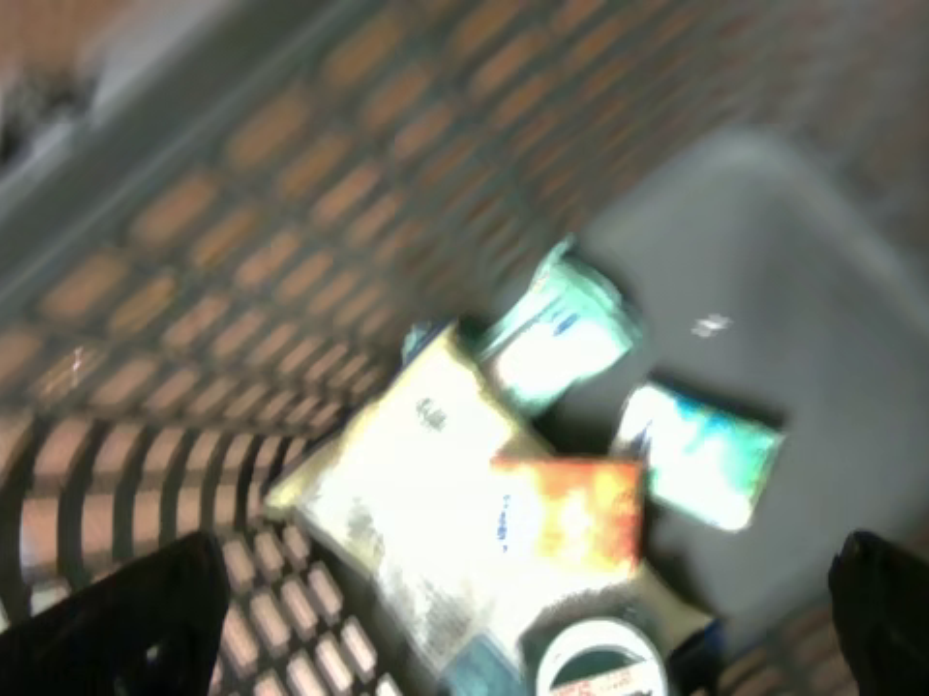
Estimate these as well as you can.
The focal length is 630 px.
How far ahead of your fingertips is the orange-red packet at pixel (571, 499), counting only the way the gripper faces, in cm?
15.9 cm.
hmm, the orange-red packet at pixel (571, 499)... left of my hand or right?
Right.
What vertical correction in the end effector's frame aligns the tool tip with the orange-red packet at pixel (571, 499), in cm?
Down 11.8 cm.
